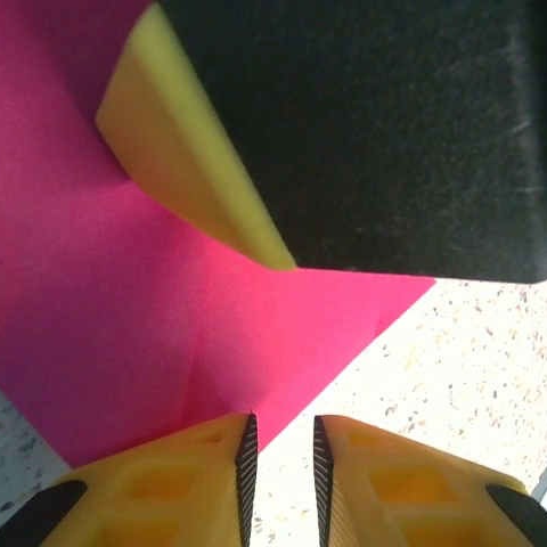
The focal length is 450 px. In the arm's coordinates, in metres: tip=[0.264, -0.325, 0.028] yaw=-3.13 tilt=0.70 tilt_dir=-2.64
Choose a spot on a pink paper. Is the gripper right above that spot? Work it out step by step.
Pink paper: pixel (125, 331)
Going straight down, the gripper lands at: (242, 405)
Gap right in the picture ~ -0.027 m
Gap up in the picture ~ 0.023 m
Picture right, in the arm's axes = (cos(yaw), sin(yaw)) = (cos(-3.13), sin(-3.13)) = (-1.000, -0.012)
Picture up, in the arm's axes = (-sin(yaw), cos(yaw)) = (0.012, -1.000)
Move = gap right * picture right + gap up * picture up = -0.027 * (-1.000, -0.012) + 0.023 * (0.012, -1.000) = (0.027, -0.023) m
Target = tip + move = (0.264, -0.325) + (0.027, -0.023) = (0.291, -0.348) m
Length of the move = sqrt(0.027**2 + (-0.023)**2) = 0.035 m
Lined up (within 0.02 m)? 0.035 >= 0.02, so no
